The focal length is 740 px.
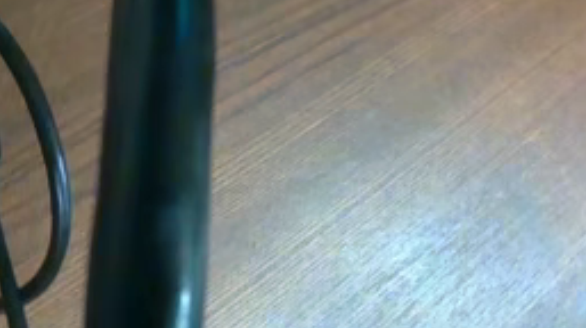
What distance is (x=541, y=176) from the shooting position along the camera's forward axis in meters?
0.464

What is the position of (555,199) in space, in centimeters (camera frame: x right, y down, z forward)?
(14.8, 2.0, 46.8)

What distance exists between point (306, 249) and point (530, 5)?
0.228 m

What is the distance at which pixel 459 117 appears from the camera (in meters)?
0.432

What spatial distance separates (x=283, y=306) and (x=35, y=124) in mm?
142

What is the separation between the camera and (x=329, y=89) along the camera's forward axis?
15.00 inches

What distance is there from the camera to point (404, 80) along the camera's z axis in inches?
16.23

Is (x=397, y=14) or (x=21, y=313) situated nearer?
(x=21, y=313)

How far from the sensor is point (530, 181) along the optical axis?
458mm

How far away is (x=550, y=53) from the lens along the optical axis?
487 mm

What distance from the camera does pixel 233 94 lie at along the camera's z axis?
1.138ft

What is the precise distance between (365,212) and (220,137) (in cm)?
8.9

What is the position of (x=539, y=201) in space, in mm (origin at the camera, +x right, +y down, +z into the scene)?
(137, 21, 460)

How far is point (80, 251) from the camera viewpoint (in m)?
0.292

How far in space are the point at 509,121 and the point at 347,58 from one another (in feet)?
0.387

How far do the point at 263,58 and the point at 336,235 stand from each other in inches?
3.65

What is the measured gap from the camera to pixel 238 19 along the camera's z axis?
35.4 cm

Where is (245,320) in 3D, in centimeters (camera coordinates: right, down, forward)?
(-2.2, 6.9, 33.3)

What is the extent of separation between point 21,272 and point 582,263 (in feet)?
1.100
